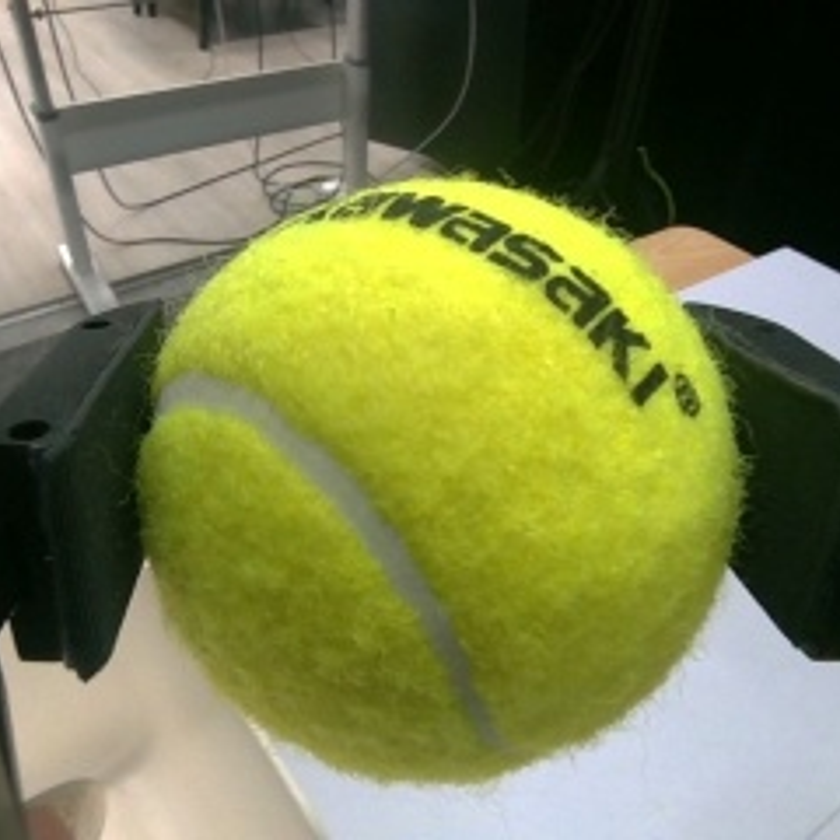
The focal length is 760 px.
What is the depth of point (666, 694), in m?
0.338
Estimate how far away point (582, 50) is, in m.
1.569
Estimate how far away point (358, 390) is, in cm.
5.7
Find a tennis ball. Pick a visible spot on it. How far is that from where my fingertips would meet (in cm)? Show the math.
Where the fingertips would meet: at (403, 386), depth ≈ 10.8 cm
Tennis ball: at (439, 481), depth ≈ 5.6 cm
Forward = object depth − fingertip depth = 5.6 − 10.8 = -5.2 cm
Right of the fingertips ≈ 0.0 cm
Down from the fingertips ≈ 0.9 cm
Total distance = √(forward² + right² + down²) = √((-5.2)² + 0.0² + 0.9²) = 5.3 cm
